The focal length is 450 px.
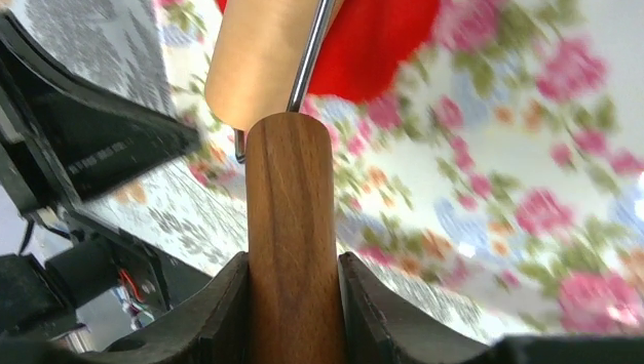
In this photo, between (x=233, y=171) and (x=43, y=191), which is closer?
(x=43, y=191)

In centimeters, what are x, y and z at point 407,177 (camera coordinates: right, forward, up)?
(3.8, 20.4, 0.2)

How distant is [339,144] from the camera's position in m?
0.219

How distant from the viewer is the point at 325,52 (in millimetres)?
201

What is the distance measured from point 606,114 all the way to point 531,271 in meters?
0.070

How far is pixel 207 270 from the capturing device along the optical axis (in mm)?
362

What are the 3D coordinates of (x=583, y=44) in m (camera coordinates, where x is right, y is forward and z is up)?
(0.081, 0.143, 0.042)

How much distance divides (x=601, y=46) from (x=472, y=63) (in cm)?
3.9

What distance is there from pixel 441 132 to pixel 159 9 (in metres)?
0.182

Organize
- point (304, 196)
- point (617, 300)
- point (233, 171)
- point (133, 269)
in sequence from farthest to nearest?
point (133, 269) → point (233, 171) → point (617, 300) → point (304, 196)

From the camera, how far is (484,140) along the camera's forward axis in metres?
0.175

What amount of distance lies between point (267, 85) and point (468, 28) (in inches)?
3.07

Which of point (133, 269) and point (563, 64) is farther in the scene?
point (133, 269)

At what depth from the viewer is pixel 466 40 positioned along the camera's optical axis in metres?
0.163

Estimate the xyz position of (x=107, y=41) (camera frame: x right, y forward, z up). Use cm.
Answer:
(-15.2, 31.1, 9.9)

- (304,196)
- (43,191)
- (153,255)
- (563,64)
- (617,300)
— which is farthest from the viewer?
(153,255)

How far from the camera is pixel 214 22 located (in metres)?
0.237

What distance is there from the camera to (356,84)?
0.197 meters

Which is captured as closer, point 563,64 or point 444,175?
point 563,64

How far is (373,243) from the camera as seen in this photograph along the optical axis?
0.725 ft

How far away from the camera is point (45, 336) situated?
0.413 metres

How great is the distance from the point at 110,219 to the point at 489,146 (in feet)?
1.313

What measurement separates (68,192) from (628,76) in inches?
10.00
